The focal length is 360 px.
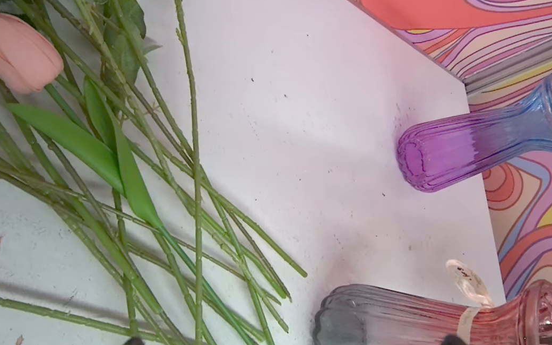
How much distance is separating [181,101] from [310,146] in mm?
172

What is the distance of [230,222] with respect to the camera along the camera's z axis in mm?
358

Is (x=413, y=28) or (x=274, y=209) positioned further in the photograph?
(x=413, y=28)

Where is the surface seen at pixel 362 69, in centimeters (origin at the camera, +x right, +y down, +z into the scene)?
(14.2, -15.7, 56.8)

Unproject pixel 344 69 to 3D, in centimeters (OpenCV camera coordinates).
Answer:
(10.7, -15.0, 53.9)

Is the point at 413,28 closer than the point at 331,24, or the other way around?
the point at 331,24

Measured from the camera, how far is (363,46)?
587 millimetres

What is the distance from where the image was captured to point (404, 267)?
51.4 centimetres

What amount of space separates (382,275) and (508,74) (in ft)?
2.041

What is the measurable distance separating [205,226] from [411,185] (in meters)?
0.381

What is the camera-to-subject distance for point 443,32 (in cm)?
71.7

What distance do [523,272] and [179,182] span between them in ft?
2.442

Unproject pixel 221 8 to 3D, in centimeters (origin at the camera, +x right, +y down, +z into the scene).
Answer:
(-6.3, -18.1, 41.5)

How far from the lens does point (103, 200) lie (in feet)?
0.958

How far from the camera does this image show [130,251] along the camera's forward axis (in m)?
0.283

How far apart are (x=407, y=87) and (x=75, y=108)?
0.553 meters

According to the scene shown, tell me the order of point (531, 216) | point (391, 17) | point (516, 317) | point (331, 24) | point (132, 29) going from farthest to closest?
1. point (531, 216)
2. point (391, 17)
3. point (331, 24)
4. point (132, 29)
5. point (516, 317)

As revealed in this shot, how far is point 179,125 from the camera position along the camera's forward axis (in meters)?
0.347

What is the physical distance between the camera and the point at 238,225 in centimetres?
34.4

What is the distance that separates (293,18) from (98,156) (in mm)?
341

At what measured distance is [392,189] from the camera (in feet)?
1.775

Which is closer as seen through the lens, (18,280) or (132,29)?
(18,280)

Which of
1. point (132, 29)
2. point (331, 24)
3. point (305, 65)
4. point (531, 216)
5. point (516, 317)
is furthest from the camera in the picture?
point (531, 216)
